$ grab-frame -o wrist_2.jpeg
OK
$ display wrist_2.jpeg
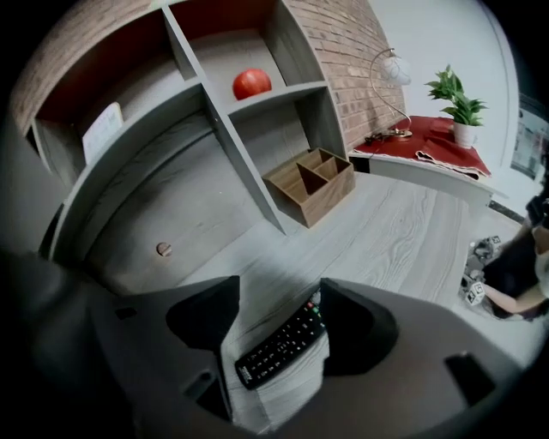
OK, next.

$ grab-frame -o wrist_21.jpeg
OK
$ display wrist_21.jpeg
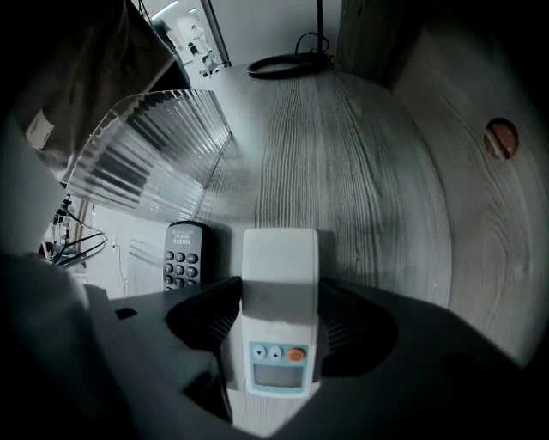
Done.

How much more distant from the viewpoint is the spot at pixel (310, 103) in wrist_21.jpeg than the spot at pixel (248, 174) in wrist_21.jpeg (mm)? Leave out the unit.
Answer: 23
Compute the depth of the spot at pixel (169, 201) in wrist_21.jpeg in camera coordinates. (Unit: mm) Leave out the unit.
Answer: 110
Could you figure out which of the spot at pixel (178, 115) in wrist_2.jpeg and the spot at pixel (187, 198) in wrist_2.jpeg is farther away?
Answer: spot at pixel (187, 198) in wrist_2.jpeg
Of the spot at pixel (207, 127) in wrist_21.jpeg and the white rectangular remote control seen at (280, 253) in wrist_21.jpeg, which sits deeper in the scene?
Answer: spot at pixel (207, 127) in wrist_21.jpeg
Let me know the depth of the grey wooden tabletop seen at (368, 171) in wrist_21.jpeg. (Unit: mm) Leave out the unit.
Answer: 123
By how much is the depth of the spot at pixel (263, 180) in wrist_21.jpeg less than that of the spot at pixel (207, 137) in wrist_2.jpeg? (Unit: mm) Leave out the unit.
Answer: 126
